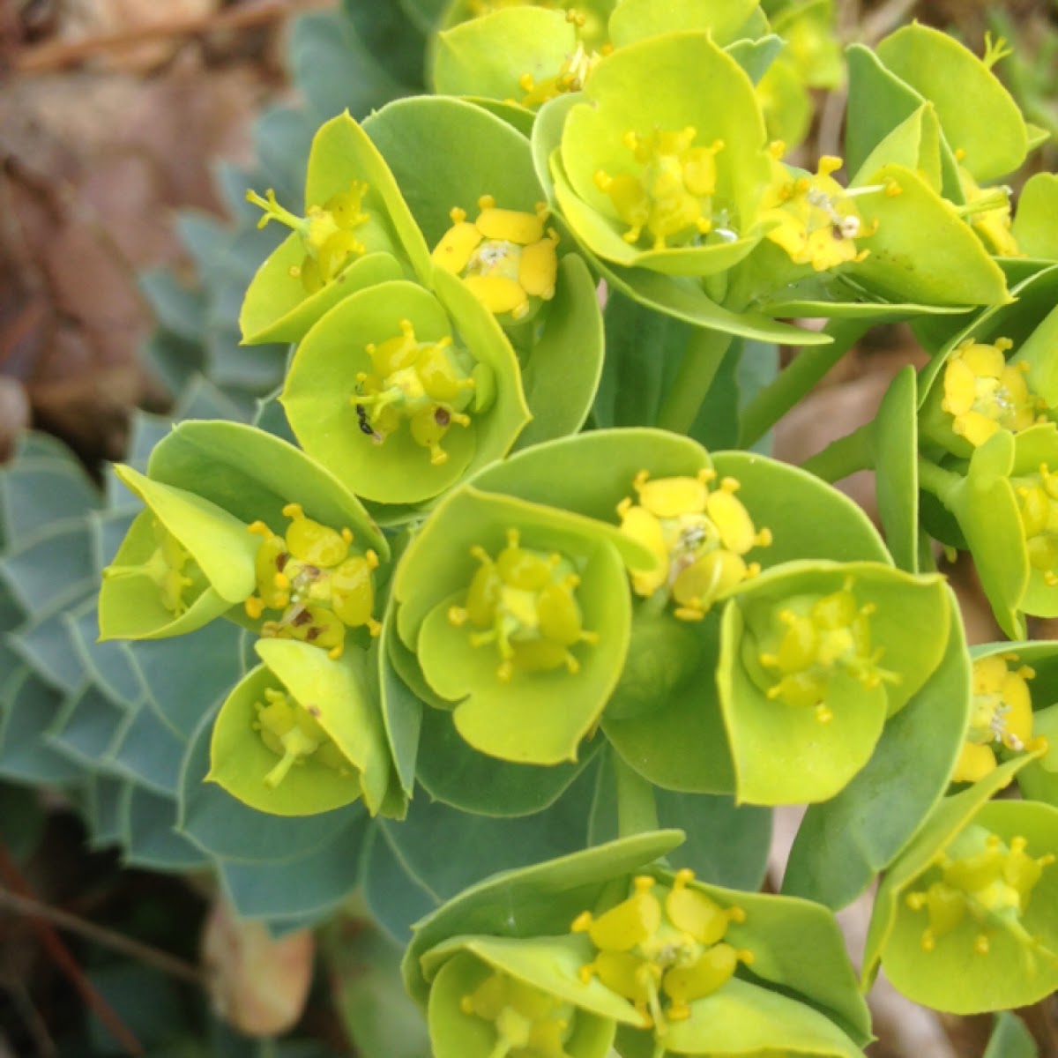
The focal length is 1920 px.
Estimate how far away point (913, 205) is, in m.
0.112
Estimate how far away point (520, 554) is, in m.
0.106
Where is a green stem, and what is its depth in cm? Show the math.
Position in the image: (798, 380)
Opposite edges: (739, 438), (862, 319)
Span in pixels = sqrt((862 - 739)**2 + (438 - 319)**2) = 171 px
Actual span ~ 1.2 cm
Distance from the camera = focal length * actual span / span in pixels = 1920 * 1.2 / 171 = 13.5 cm
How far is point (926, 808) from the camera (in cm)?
10.4
